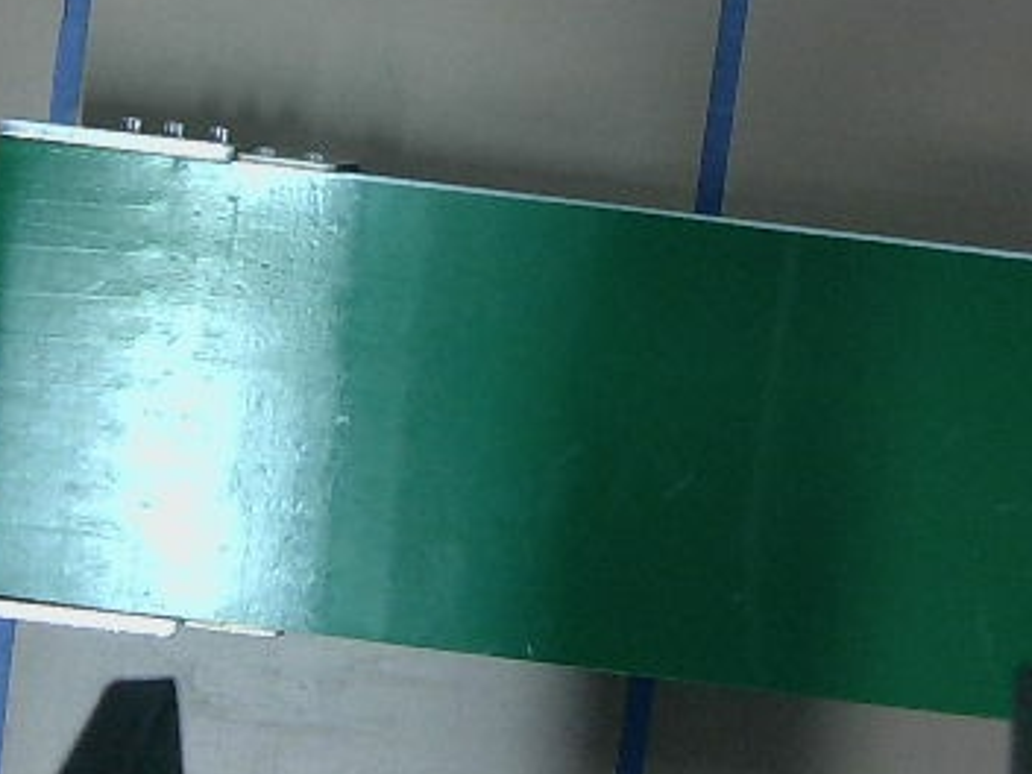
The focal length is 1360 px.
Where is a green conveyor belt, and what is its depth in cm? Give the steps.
Location: (338, 403)
Endpoints: (674, 675), (727, 224)
Size in the image = √((727 − 674)² + (675 − 224)²) = 454 px
Real size ≈ 14.6 cm
Depth = focal length × real size / size in the image = 1360 × 14.6 / 454 = 43.7 cm
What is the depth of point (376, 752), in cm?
51.4
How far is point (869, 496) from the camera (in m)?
0.44
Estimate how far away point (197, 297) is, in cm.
43.9
